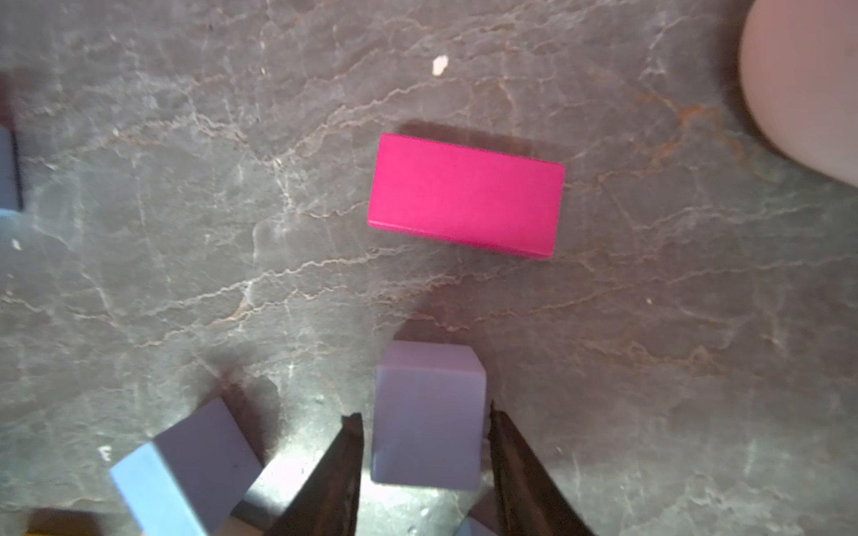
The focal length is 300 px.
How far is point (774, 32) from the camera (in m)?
0.095
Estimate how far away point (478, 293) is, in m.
0.111
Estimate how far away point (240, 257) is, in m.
0.112
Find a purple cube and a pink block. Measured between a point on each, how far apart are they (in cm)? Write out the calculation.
Purple cube: at (430, 378), depth ≈ 8.4 cm
Pink block: at (478, 198), depth ≈ 9.7 cm
Gap across the image ≈ 5.2 cm
Depth gap = 9.7 - 8.4 = 1.3 cm
Distance = √(gap across the image² + depth gap²) = √(5.2² + 1.3²) = 5.4 cm
